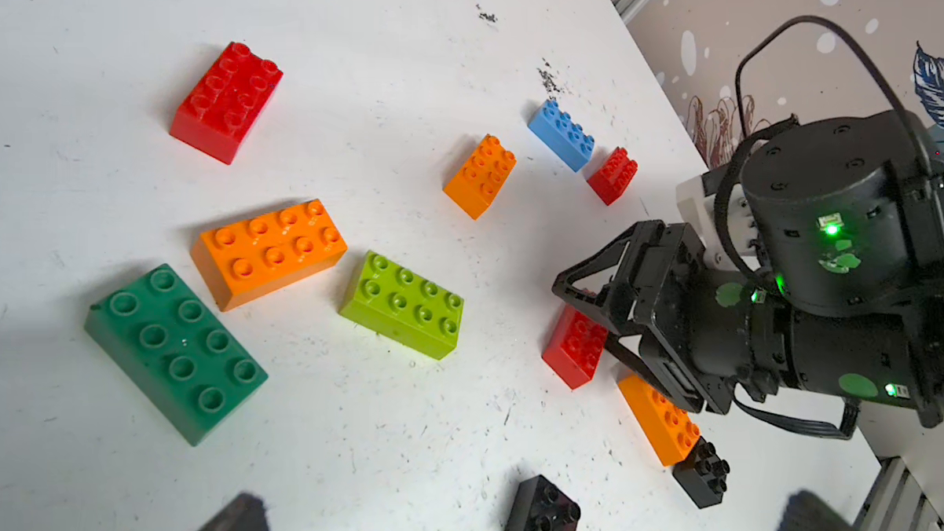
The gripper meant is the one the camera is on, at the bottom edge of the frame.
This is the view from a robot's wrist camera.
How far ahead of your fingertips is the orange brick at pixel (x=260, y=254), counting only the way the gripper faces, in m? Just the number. 0.155
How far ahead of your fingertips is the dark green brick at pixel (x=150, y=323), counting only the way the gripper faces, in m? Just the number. 0.107
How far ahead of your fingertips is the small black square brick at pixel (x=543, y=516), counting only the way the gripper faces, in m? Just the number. 0.116
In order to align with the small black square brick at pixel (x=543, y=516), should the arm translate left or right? right
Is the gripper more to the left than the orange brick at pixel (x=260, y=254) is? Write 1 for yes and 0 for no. 0
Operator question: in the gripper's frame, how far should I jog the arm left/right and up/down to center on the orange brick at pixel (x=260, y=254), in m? 0.124 to the left, 0.041 down
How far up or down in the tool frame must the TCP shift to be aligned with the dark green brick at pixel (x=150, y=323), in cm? 4.2 down
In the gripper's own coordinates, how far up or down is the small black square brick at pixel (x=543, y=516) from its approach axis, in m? 0.165 down
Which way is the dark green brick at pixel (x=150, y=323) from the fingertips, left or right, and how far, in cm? 14.7 to the left
